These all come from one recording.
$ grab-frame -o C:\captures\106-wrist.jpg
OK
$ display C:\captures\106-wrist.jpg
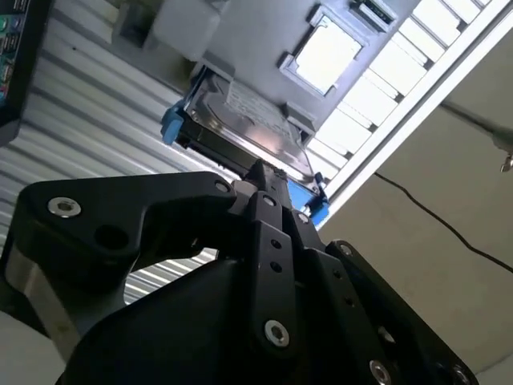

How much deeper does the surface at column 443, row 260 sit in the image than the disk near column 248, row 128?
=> The difference in camera distance, the surface at column 443, row 260 minus the disk near column 248, row 128, is 1350mm.
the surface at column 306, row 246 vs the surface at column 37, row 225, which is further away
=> Measured from the camera, the farther of the surface at column 306, row 246 and the surface at column 37, row 225 is the surface at column 306, row 246.
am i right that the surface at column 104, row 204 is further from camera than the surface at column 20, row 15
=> no
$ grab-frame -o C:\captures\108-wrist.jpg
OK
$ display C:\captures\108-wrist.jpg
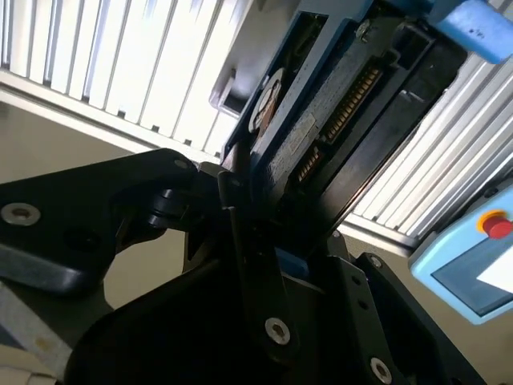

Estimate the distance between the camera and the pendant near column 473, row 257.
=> From where the picture was taken, the pendant near column 473, row 257 is about 442mm away.
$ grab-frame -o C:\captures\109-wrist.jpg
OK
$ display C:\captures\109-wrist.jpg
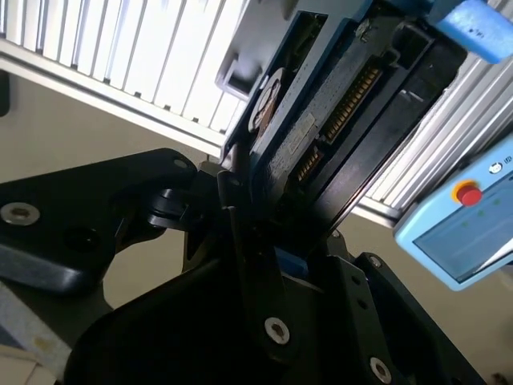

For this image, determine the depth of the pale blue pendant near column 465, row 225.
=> Relative to the camera, the pale blue pendant near column 465, row 225 sits at a depth of 496mm.
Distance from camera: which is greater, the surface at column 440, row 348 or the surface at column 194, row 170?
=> Of the surface at column 440, row 348 and the surface at column 194, row 170, the camera is farther from the surface at column 194, row 170.
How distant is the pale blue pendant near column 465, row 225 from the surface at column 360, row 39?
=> The vector from the surface at column 360, row 39 to the pale blue pendant near column 465, row 225 has a length of 508mm.
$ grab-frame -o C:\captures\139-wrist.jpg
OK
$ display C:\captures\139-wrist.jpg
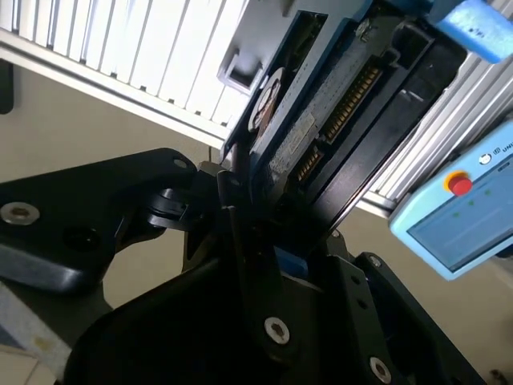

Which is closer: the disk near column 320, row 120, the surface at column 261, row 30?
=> Measured from the camera, the closer of the disk near column 320, row 120 and the surface at column 261, row 30 is the disk near column 320, row 120.
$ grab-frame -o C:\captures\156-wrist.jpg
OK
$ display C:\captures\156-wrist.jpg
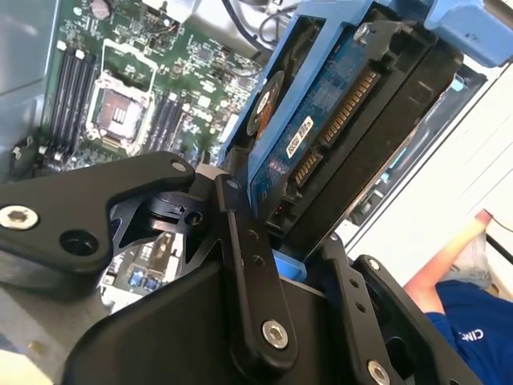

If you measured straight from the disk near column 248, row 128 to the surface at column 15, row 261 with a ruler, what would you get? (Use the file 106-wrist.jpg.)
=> The 3D distance between the disk near column 248, row 128 and the surface at column 15, row 261 comes to 160mm.
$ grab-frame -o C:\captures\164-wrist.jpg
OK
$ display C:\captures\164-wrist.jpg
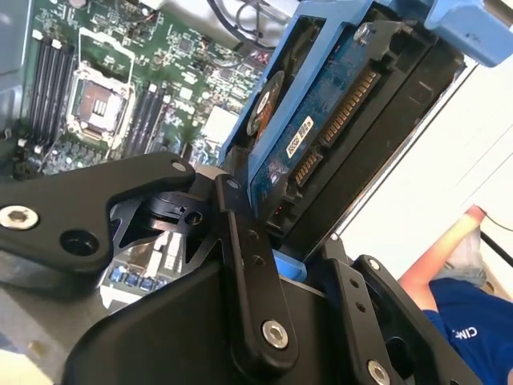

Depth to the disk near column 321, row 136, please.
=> The distance between the lens and the disk near column 321, row 136 is 98mm.
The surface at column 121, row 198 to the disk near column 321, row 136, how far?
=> The Euclidean distance from the surface at column 121, row 198 to the disk near column 321, row 136 measures 60mm.
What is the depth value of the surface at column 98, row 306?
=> The surface at column 98, row 306 has a depth from the camera of 63mm.
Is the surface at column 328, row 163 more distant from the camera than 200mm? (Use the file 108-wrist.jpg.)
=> no
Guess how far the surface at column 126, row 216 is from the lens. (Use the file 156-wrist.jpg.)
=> The camera sees the surface at column 126, row 216 at a depth of 93mm.
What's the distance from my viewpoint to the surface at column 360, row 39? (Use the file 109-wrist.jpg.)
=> The scene depth at the surface at column 360, row 39 is 95mm.
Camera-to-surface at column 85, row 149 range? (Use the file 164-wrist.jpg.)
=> The distance from the camera to the surface at column 85, row 149 is 446mm.
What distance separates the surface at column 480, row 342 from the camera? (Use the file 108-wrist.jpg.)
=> The surface at column 480, row 342 is at a depth of 2026mm.
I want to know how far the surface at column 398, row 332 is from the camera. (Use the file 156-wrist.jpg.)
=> The estimated depth of the surface at column 398, row 332 from the camera is 94mm.
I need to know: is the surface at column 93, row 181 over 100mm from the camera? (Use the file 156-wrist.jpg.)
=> no
